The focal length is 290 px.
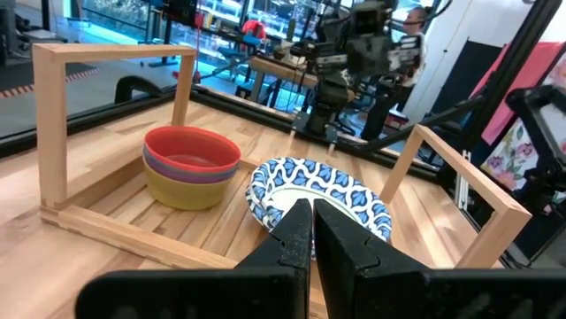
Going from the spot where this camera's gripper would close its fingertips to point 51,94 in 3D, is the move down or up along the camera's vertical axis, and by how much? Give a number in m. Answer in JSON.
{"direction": "up", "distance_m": 0.074}

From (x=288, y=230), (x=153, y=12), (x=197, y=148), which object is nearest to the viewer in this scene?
(x=288, y=230)

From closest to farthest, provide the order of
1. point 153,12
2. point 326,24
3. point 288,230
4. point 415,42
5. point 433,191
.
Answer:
point 288,230
point 415,42
point 326,24
point 433,191
point 153,12

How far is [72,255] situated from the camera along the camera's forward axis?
0.852ft

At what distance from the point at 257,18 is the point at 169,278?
4961 mm

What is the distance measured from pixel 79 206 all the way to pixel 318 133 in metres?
0.567

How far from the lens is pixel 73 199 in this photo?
292 millimetres

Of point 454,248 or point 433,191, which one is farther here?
point 433,191

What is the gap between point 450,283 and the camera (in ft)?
0.114

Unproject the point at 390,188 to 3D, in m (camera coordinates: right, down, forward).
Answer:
(0.181, 0.045, 0.494)

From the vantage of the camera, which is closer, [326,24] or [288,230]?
[288,230]

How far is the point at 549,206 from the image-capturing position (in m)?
0.824

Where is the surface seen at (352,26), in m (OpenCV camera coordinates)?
(0.118, -0.239, 0.502)

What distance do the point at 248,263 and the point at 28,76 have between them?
3.676 metres

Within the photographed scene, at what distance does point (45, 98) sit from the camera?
231 mm

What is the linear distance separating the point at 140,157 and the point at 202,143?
0.085 m

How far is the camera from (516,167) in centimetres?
304.3

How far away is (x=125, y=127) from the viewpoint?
51.8 cm

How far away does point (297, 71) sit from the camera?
6.963ft

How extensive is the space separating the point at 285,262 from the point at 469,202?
883mm

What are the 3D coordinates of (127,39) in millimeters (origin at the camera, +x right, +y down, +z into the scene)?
(-2601, -2016, 4668)

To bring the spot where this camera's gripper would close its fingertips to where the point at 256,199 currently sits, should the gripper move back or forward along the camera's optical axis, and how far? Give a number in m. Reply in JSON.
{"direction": "forward", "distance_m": 0.222}

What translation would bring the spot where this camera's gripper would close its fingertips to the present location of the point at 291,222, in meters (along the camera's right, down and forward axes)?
(-0.008, -0.002, -0.027)

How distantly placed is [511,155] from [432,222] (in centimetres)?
341.8

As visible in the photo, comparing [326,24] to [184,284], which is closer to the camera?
[184,284]

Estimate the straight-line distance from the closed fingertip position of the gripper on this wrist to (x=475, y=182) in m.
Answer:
0.229

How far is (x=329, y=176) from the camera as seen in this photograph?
441 millimetres
